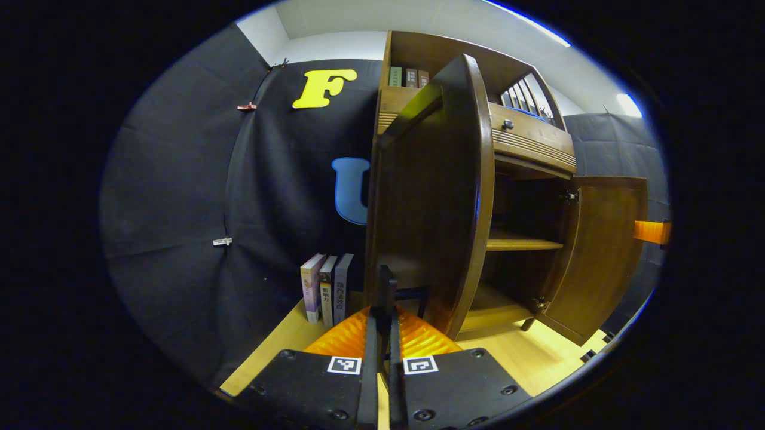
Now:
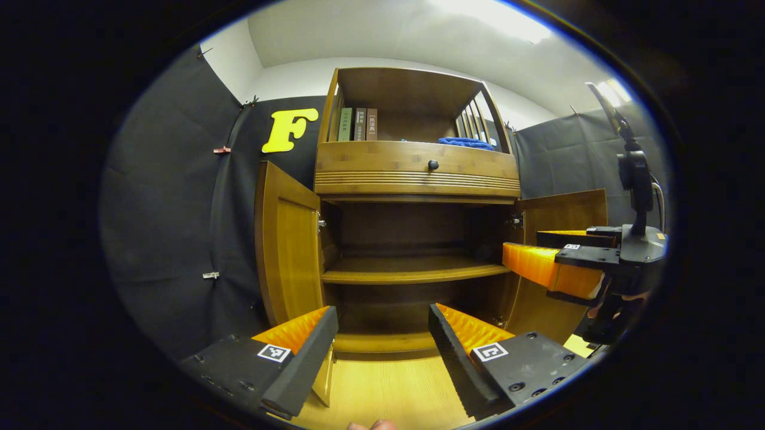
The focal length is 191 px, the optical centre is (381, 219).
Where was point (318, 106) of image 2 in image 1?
[356, 67]
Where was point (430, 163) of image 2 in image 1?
[505, 123]
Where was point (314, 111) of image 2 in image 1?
[352, 72]
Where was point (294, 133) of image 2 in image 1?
[330, 90]
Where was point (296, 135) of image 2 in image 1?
[332, 92]
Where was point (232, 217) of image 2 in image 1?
[253, 176]
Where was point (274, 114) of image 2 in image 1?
[307, 74]
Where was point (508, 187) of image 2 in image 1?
[567, 162]
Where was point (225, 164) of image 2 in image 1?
[249, 121]
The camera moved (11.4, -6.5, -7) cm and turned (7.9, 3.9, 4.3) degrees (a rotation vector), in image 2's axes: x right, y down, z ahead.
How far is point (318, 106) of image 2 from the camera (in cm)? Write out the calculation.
In image 1: (356, 67)
Lens distortion: too large to triangulate
Estimated depth ≈ 88.1 cm
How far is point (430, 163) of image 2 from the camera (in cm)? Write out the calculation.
In image 1: (505, 123)
Lens distortion: too large to triangulate
Estimated depth ≈ 41.8 cm
